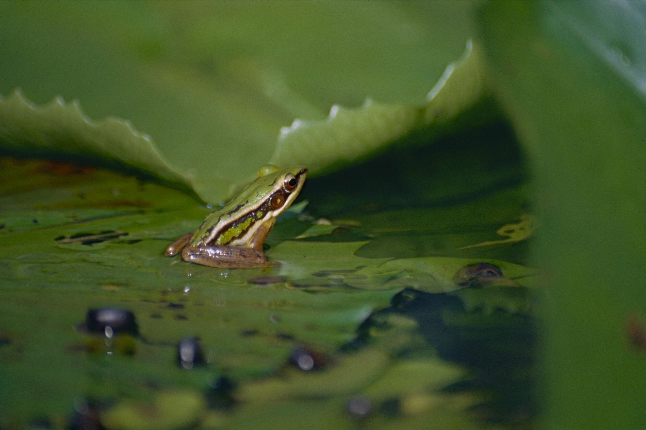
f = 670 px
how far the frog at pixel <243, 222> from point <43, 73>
7.8 cm or so.
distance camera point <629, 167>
It's about 11.9 cm away.
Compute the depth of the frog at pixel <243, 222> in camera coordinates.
Approximately 20.1 cm.
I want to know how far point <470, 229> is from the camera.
It's about 17.8 cm away.
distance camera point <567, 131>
Close to 12.0 cm.
